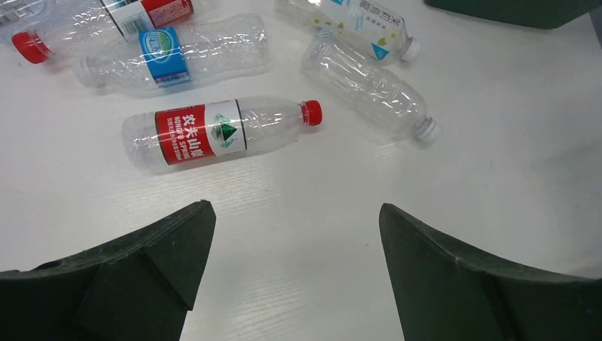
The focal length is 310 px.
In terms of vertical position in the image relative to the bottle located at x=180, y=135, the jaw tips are further down.
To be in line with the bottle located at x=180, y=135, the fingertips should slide 0.131 meters to the left.
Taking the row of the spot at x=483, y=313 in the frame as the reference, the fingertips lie above it.
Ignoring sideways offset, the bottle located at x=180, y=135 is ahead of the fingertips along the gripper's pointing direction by 0.157 meters.
